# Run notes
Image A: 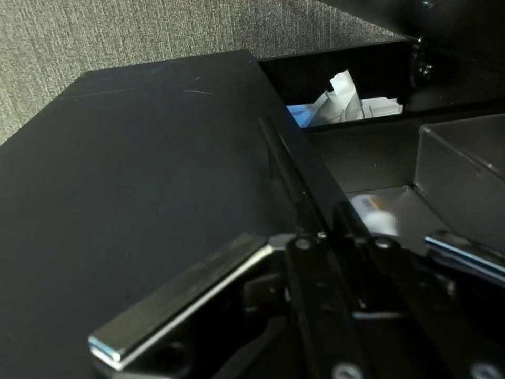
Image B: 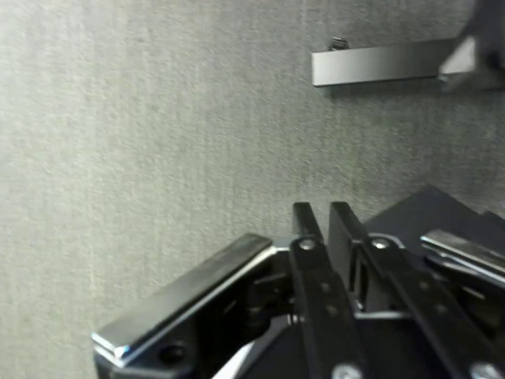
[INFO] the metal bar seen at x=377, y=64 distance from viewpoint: 31in
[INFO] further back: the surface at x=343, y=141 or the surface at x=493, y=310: The surface at x=343, y=141
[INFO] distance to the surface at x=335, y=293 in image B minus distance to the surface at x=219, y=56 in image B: -34in
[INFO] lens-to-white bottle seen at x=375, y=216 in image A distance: 17in
